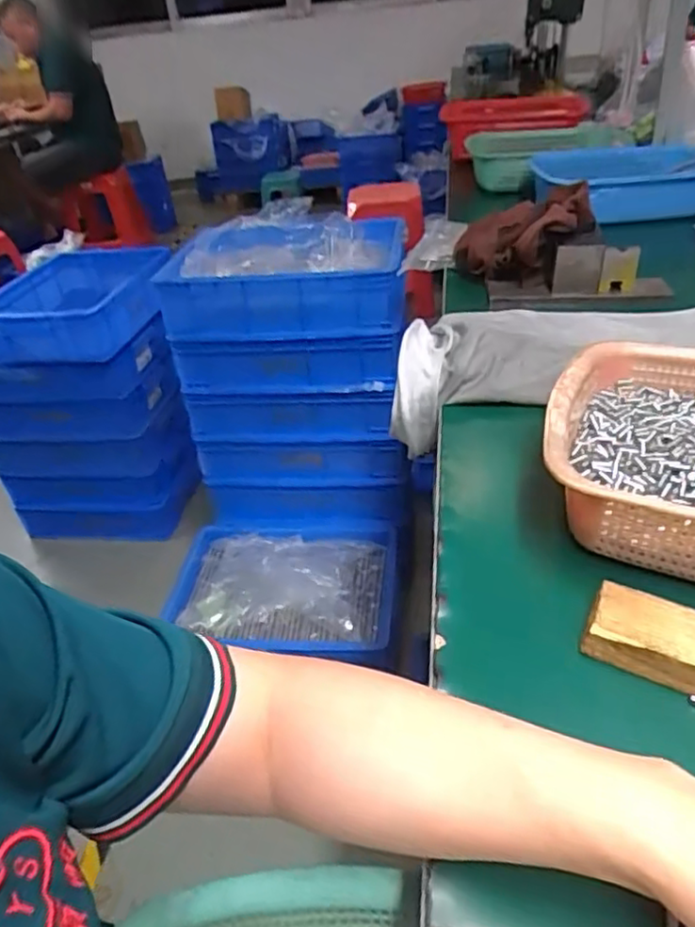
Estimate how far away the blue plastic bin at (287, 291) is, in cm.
111.5
